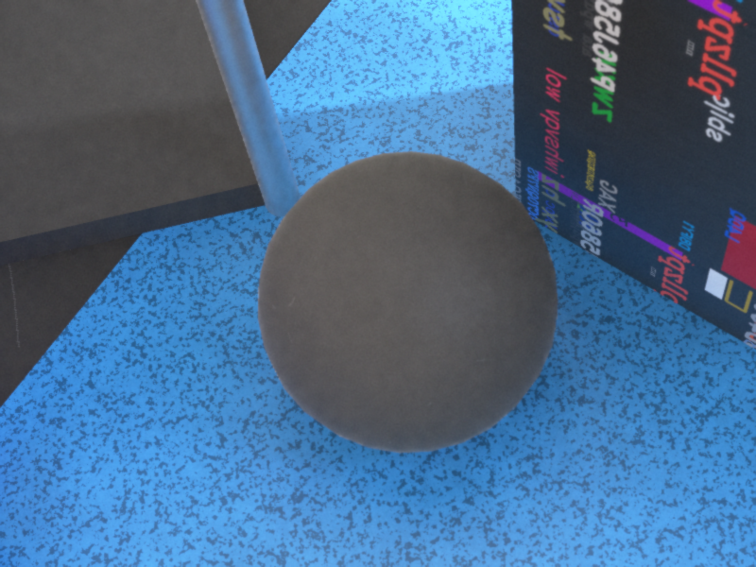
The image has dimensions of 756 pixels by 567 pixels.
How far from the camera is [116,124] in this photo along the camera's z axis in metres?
0.36

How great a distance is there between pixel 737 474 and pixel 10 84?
21.7cm

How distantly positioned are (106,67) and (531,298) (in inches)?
6.00

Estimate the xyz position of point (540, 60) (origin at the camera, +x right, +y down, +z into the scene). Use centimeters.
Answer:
(3.4, -4.7, 28.5)

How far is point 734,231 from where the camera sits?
288 mm

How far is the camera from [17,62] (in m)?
0.37

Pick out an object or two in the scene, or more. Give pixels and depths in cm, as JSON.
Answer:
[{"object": "ball", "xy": [407, 301], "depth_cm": 26.8}]

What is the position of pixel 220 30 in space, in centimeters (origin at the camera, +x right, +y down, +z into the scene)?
(-3.3, -5.4, 28.6)

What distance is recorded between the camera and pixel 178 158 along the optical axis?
1.159ft

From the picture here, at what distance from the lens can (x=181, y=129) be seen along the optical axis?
35.7 cm

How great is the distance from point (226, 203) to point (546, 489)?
11.2 cm

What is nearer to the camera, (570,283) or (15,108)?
(570,283)

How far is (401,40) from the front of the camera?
1.239 feet

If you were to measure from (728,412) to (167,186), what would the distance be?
151 millimetres

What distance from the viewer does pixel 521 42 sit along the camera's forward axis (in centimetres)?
28.4

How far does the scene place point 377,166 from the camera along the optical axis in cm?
28.7

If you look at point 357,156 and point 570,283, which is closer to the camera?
point 570,283

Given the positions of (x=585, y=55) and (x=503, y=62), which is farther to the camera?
(x=503, y=62)
